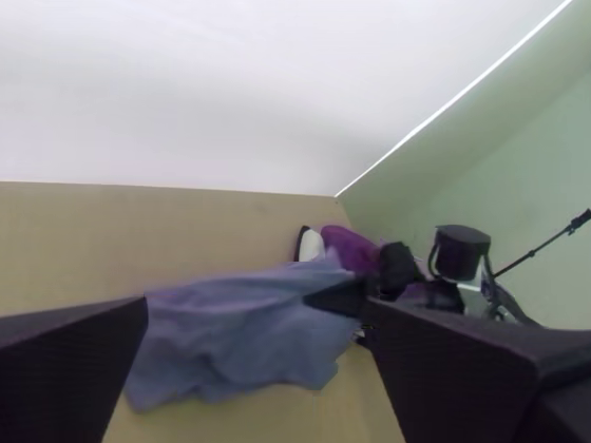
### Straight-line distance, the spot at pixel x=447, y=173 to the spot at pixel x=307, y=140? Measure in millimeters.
1185 mm

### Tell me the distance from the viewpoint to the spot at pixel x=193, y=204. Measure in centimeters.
60.5 cm

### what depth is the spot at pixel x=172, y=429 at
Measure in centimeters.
37.0 cm

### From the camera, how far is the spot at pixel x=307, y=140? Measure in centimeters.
90.1 cm

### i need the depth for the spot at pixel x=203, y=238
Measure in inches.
22.8 in

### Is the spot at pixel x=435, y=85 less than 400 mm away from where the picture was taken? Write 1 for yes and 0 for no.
0

